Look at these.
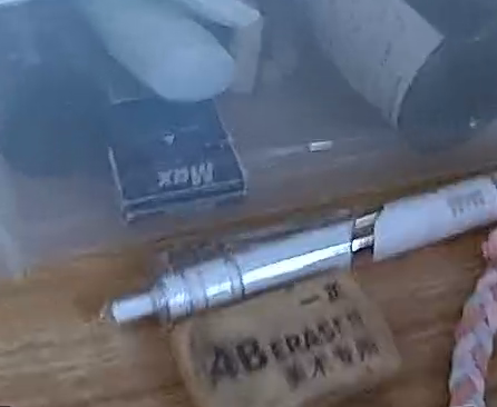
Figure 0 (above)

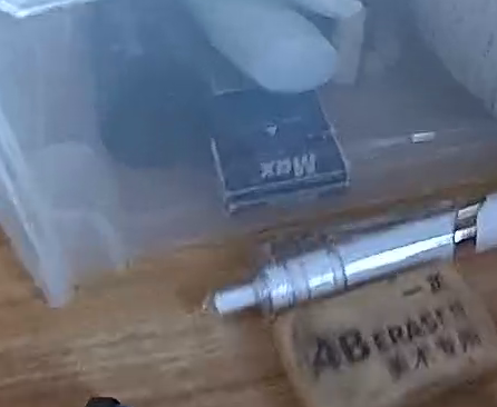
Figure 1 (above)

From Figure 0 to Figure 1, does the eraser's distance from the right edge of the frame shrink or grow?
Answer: Shrink.
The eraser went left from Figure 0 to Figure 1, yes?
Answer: No.
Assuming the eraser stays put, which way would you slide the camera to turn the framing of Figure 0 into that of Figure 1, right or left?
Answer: Left.
